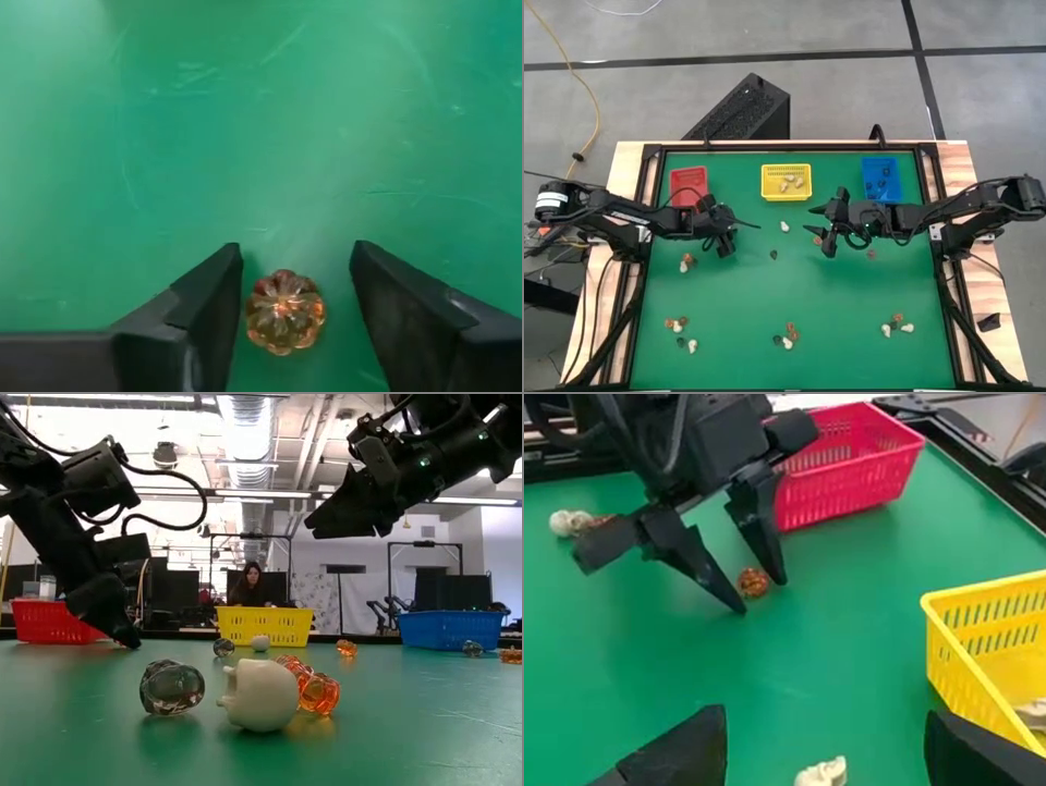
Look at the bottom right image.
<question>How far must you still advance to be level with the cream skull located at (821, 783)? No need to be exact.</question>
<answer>I'd say 11 centimetres.</answer>
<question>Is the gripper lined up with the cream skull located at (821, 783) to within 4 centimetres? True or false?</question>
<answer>false</answer>
